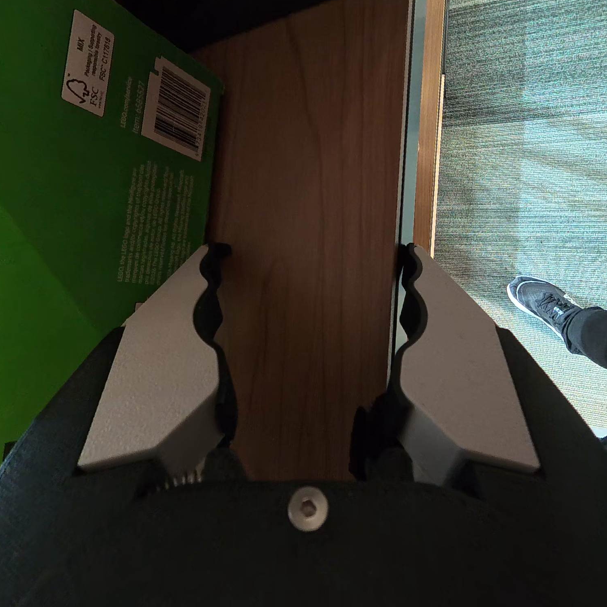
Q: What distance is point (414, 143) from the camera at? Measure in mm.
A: Maybe 157 millimeters.
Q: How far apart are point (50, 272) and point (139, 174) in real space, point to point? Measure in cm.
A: 4.5 centimeters or so.
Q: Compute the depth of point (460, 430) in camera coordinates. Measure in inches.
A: 2.6 inches.
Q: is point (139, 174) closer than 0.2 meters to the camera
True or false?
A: true
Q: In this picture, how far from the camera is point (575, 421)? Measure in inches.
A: It's roughly 2.6 inches from the lens.
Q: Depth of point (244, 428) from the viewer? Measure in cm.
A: About 14.5 centimeters from the camera.
